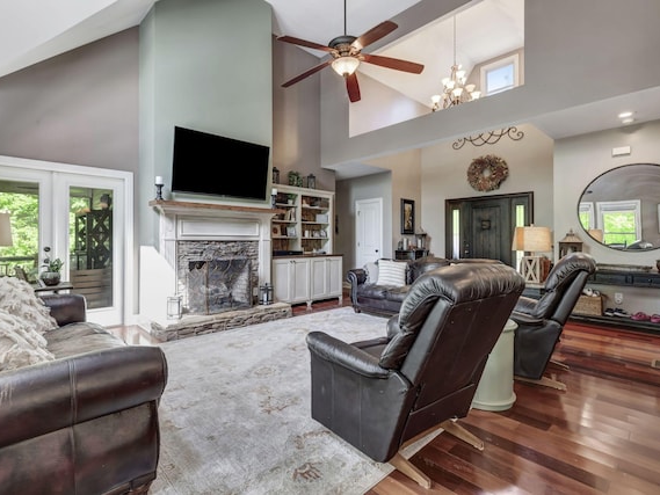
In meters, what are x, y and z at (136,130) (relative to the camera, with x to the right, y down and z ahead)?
(-2.75, -1.66, 4.78)

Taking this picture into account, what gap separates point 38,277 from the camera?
3.82m

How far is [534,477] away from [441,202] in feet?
22.6

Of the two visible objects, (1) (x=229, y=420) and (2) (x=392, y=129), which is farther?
(2) (x=392, y=129)

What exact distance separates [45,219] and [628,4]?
22.7 ft

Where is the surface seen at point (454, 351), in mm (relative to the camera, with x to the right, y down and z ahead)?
(576, 485, 1594)

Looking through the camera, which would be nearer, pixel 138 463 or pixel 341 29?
pixel 138 463

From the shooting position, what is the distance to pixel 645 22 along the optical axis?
3.43 metres

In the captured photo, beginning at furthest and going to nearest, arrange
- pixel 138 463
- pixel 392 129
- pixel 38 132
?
pixel 392 129 > pixel 38 132 > pixel 138 463

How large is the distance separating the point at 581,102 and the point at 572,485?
12.6 feet

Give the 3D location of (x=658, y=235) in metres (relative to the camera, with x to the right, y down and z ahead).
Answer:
(4.12, -0.15, 4.36)

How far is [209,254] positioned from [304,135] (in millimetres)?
3253

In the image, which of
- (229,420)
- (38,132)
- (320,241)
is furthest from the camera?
(320,241)

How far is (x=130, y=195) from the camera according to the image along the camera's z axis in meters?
4.74

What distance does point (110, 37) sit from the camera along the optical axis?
455 cm

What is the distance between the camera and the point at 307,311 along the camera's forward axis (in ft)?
18.7

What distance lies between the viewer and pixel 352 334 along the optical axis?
14.0ft

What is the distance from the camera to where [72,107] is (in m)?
4.21

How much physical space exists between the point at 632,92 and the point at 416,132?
2516 mm

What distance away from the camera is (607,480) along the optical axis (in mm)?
1690

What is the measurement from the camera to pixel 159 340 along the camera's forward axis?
405 centimetres

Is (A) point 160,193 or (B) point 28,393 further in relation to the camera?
(A) point 160,193

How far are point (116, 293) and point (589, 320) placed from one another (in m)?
6.48
